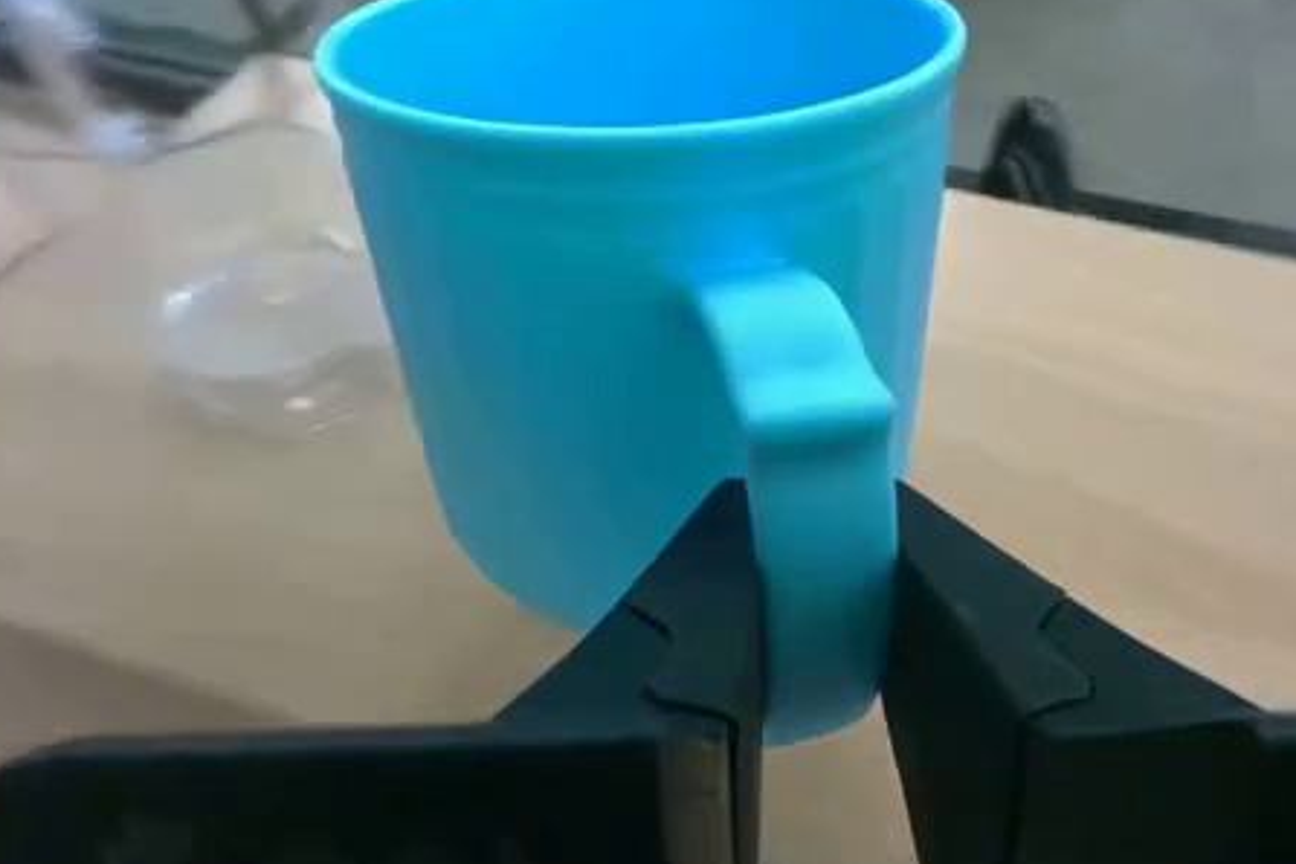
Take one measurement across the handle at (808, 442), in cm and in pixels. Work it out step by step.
True size ≈ 4.4 cm
Opposite edges: (781, 269), (853, 719)
Size in the image = √((853 − 781)² + (719 − 269)²) = 456 px
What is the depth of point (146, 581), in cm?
20.3
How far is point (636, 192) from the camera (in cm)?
9.2
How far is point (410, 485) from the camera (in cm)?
22.1
